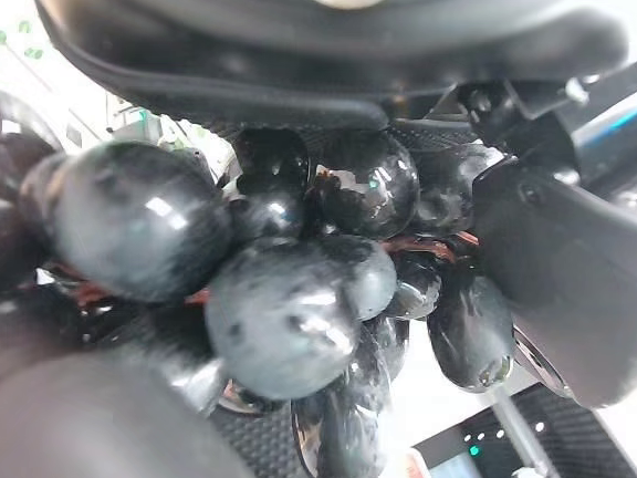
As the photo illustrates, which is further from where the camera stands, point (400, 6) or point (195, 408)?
point (195, 408)

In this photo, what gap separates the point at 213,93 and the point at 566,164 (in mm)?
65

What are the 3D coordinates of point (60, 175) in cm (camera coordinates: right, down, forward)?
(-4.9, -1.2, 6.8)

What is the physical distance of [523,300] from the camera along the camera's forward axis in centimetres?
8.1

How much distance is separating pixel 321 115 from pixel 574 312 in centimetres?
6.9

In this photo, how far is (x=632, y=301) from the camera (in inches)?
2.37

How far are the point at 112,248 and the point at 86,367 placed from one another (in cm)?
2.1

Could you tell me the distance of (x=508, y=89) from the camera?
55mm

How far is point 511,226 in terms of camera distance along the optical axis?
0.072 m

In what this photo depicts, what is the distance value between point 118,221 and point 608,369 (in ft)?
0.361

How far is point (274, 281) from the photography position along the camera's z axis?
68mm

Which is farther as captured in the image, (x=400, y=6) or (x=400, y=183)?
(x=400, y=183)

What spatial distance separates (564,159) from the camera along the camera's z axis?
60 millimetres

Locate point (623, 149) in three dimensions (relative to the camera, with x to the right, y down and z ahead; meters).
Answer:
(0.055, -0.016, 0.057)

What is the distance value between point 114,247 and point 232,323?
0.026 m

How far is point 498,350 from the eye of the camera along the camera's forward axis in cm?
8.2

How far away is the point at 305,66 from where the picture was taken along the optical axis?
2.11 inches

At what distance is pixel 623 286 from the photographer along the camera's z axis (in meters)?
0.059

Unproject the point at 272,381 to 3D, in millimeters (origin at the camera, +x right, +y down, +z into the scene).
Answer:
(-9, 29, 70)

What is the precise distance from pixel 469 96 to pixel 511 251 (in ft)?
0.123
